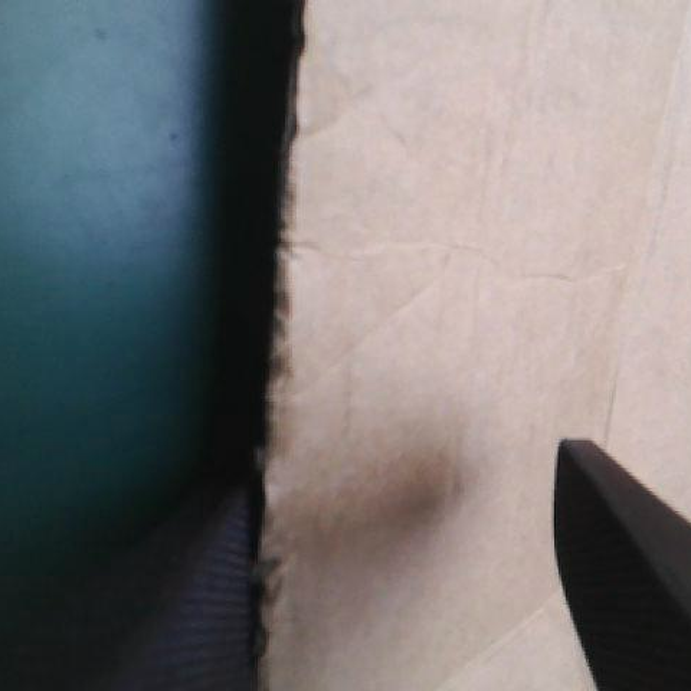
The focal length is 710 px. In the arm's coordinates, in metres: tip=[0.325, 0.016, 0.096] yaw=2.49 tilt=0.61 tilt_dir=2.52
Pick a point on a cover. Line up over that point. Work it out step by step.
Cover: pixel (454, 331)
Where the gripper would land: (386, 475)
Error right in the picture ≈ 0.017 m
Error up in the picture ≈ 0.023 m
Picture right, in the arm's axes = (cos(yaw), sin(yaw)) = (cos(2.49), sin(2.49)) = (-0.795, 0.606)
Picture up, in the arm's axes = (-sin(yaw), cos(yaw)) = (-0.606, -0.795)
Move = error right · picture right + error up · picture up = 0.017 · (-0.795, 0.606) + 0.023 · (-0.606, -0.795) = (-0.027, -0.008) m
Target = tip + move = (0.325, 0.016) + (-0.027, -0.008) = (0.298, 0.008) m
Length of the move = √((-0.027)² + (-0.008)²) = 0.028 m
Lined up before the move (within 0.02 m)? 0.028 ≥ 0.02, so no
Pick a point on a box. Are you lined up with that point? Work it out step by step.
Box: pixel (454, 216)
Where the gripper would land: (386, 475)
Error right in the picture ≈ 0.016 m
Error up in the picture ≈ 0.044 m
Picture right, in the arm's axes = (cos(yaw), sin(yaw)) = (cos(2.49), sin(2.49)) = (-0.795, 0.606)
Picture up, in the arm's axes = (-sin(yaw), cos(yaw)) = (-0.606, -0.795)
Move = error right · picture right + error up · picture up = 0.016 · (-0.795, 0.606) + 0.044 · (-0.606, -0.795) = (-0.039, -0.025) m
Target = tip + move = (0.325, 0.016) + (-0.039, -0.025) = (0.286, -0.009) m
Length of the move = √((-0.039)² + (-0.025)²) = 0.046 m
Lined up (within 0.02 m)? 0.046 ≥ 0.02, so no
